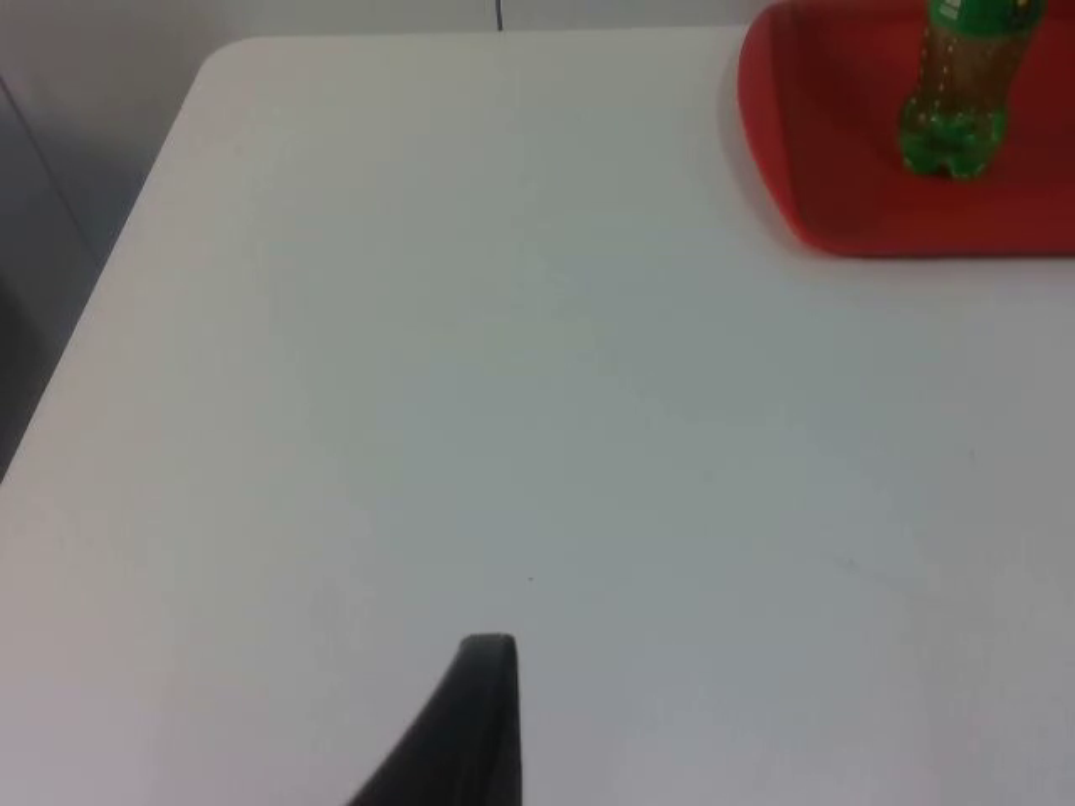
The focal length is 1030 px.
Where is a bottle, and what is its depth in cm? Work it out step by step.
Pixel: (961, 101)
Edges: (918, 71), (1008, 94)
Span in pixels = sqrt((1008 - 918)^2 + (94 - 71)^2) = 93 px
True span ≈ 5.0 cm
Distance from the camera = focal length * true span / span in pixels = 1030 * 5.0 / 93 = 55.4 cm
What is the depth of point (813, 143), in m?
0.630
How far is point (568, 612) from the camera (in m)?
0.442
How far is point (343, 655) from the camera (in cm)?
43.5
